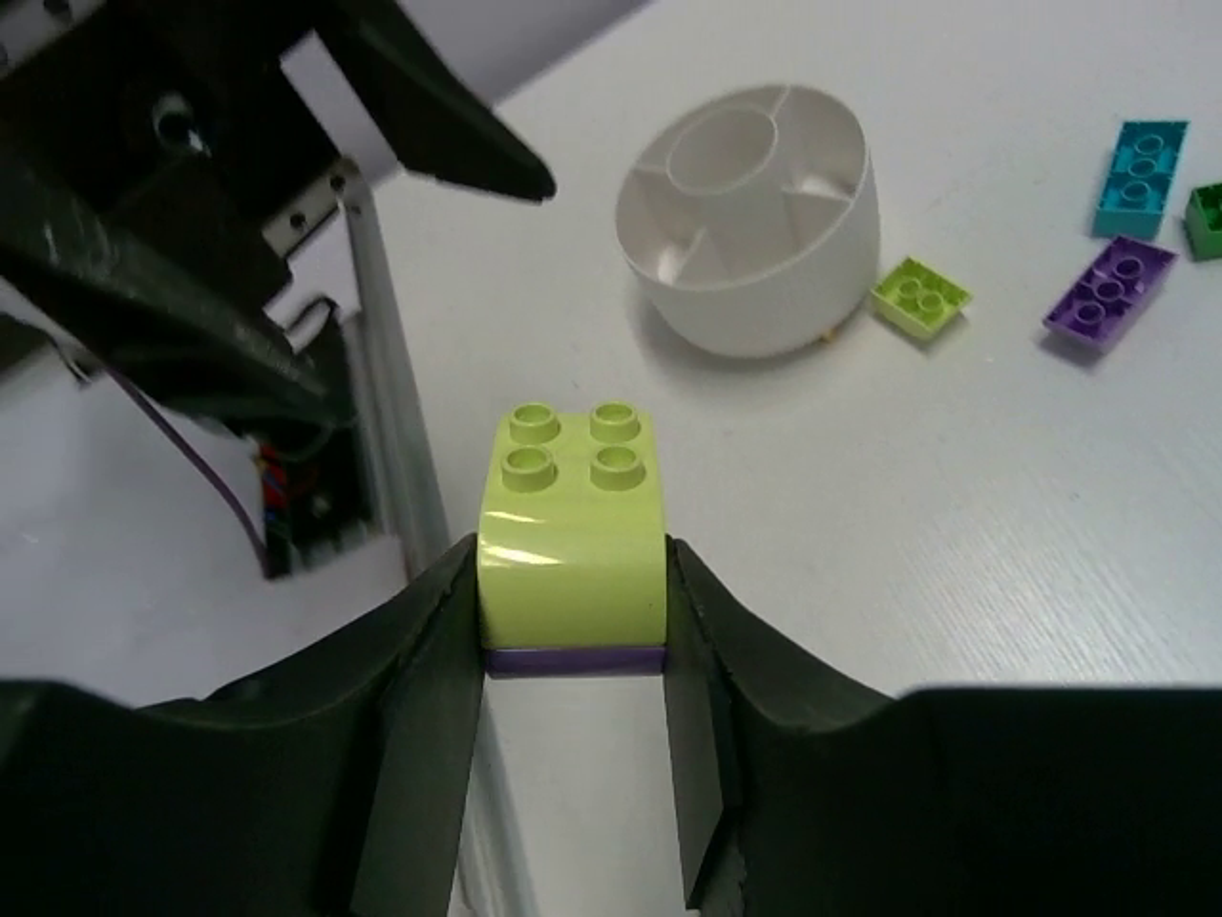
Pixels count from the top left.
toward the white divided bowl near (749, 222), the camera-relative depth direction for the lime-yellow lego near (573, 520): farther
Vertical direction in the photo, the white divided bowl near (749, 222) to the lime-yellow lego near (573, 520): down.
